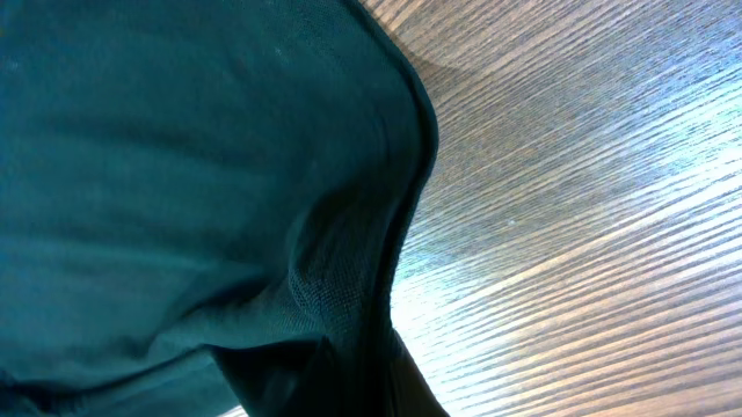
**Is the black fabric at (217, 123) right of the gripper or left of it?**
left

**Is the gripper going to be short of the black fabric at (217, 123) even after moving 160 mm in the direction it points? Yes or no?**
no

